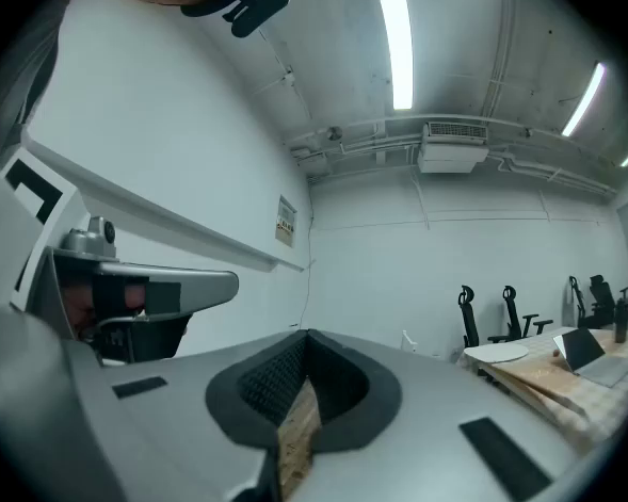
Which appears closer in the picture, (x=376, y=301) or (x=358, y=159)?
(x=376, y=301)

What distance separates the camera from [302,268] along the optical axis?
7.000 ft

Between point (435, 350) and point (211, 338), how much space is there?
2.301 m

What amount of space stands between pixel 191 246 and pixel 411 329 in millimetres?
2304

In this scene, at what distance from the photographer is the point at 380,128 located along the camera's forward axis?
1.644m

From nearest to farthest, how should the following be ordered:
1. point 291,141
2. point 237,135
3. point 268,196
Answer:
point 237,135, point 268,196, point 291,141

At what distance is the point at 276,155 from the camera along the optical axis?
1.647 m

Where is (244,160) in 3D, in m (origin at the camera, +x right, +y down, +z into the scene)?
(-0.570, -0.758, 1.182)

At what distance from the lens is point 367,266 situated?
2034mm

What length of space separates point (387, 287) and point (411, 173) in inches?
66.49

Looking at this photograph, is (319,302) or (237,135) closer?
(237,135)

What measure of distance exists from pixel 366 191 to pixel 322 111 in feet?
4.070

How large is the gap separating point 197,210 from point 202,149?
1.331ft

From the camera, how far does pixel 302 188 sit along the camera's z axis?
2268 millimetres

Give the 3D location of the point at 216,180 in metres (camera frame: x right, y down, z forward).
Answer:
(-0.644, -0.475, 0.933)

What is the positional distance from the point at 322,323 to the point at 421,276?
4.587ft

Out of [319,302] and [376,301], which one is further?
[319,302]

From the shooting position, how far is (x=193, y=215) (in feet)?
2.575

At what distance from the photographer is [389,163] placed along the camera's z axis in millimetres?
2181

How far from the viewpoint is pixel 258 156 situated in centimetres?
134.6

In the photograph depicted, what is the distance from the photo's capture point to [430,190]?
6.386 ft

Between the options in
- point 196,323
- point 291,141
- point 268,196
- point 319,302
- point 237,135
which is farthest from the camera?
point 319,302

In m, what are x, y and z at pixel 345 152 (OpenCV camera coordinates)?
(0.429, -1.308, 1.954)
